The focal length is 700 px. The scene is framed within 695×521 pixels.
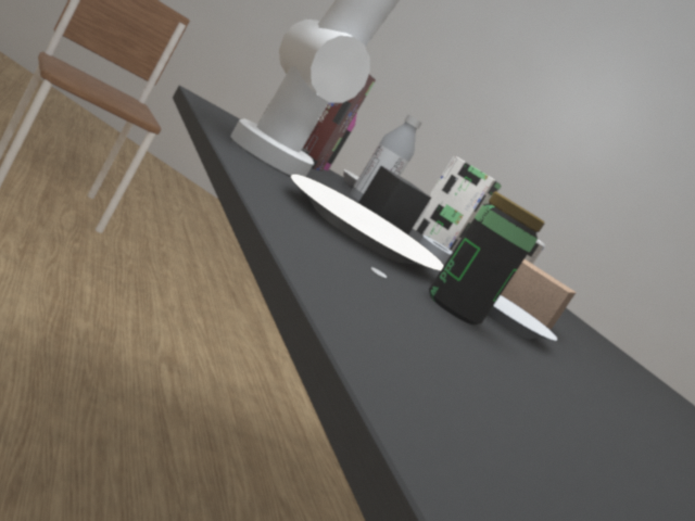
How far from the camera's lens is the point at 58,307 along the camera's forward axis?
1967mm

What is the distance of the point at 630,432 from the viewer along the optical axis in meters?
0.72

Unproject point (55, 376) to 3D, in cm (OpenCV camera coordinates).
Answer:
(-68.3, 27.1, 166.1)

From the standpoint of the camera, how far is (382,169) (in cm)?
111.4

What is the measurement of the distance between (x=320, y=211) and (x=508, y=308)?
31.2cm

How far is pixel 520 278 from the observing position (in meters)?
1.04

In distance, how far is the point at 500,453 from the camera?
0.43 metres

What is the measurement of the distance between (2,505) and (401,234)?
0.84m

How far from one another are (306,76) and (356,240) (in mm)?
286

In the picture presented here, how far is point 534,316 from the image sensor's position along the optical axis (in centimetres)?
103.3

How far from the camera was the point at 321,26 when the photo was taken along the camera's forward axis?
1.01 metres

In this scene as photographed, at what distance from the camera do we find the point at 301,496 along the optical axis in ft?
5.80

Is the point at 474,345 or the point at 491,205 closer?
the point at 474,345

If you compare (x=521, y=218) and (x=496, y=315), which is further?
(x=496, y=315)

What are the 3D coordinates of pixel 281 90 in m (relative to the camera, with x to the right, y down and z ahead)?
(-0.096, -0.248, 1.025)

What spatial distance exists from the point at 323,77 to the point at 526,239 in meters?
0.41

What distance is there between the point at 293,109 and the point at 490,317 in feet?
1.35

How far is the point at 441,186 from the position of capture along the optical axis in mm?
1324

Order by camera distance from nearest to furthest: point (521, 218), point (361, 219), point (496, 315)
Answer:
point (521, 218), point (496, 315), point (361, 219)

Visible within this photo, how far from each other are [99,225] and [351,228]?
2.08m

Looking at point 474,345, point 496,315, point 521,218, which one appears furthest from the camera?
point 496,315

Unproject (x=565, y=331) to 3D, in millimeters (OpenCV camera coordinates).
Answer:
(381, 124, 1211)

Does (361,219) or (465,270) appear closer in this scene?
(465,270)
